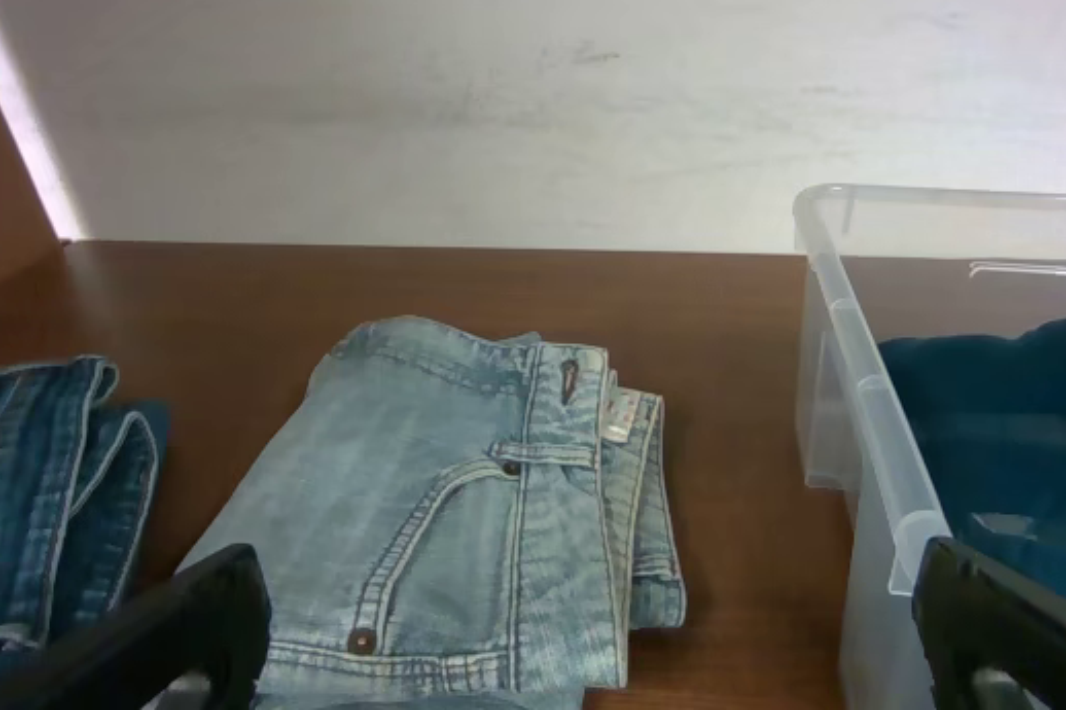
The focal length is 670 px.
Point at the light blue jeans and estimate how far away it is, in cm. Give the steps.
Location: (441, 507)
Edge pixels: (223, 511), (667, 511)
Apparent size = 667 - 223 = 444 px
True size ≈ 19.7 cm
Distance from the camera = focal length × true size / apparent size = 670 × 19.7 / 444 = 29.7 cm
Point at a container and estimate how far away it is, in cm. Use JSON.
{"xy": [935, 260], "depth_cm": 36.0}
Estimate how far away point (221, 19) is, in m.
0.557
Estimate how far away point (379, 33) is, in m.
0.554
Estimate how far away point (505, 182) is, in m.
0.611
